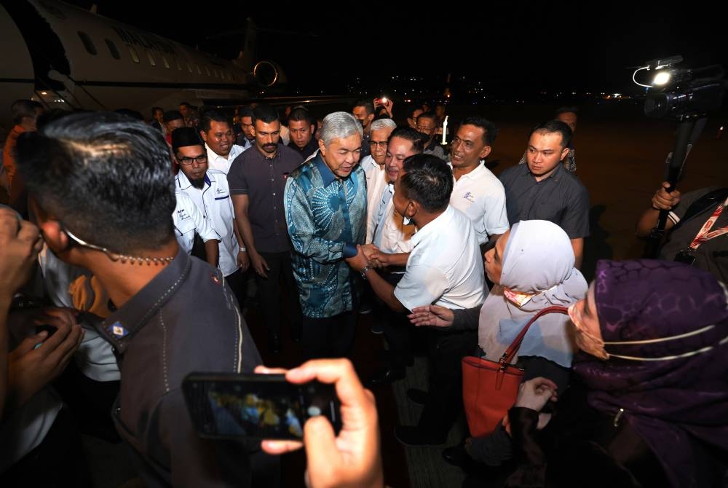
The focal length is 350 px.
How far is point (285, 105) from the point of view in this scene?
1448cm

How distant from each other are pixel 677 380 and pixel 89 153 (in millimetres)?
1927

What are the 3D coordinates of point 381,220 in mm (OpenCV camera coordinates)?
(176, -244, 3586)

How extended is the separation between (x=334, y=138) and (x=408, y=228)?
3.09 feet

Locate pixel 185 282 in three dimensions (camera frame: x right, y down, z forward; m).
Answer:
(-0.59, 0.13, 1.15)

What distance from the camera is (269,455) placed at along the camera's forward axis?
4.03ft

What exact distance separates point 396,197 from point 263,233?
1.77m

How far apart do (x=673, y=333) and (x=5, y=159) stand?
6725mm

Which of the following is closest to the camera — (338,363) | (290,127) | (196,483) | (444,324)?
(338,363)

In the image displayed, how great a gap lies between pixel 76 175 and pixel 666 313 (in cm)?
184

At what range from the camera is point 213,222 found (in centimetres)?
344

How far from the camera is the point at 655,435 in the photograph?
110 cm

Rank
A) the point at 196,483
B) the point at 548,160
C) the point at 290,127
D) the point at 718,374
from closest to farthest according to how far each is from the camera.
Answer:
the point at 196,483 → the point at 718,374 → the point at 548,160 → the point at 290,127

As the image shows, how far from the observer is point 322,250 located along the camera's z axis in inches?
108

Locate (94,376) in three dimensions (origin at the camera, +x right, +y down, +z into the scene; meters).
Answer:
(-1.67, 0.82, 2.16)

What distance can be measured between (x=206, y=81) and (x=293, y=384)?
18.6 meters

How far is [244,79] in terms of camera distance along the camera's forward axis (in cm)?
2291

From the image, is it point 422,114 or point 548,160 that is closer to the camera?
point 548,160

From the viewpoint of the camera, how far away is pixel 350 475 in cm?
73

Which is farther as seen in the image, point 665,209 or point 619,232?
point 619,232

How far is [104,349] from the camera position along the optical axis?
2.08 meters

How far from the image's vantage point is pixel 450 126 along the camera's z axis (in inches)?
600
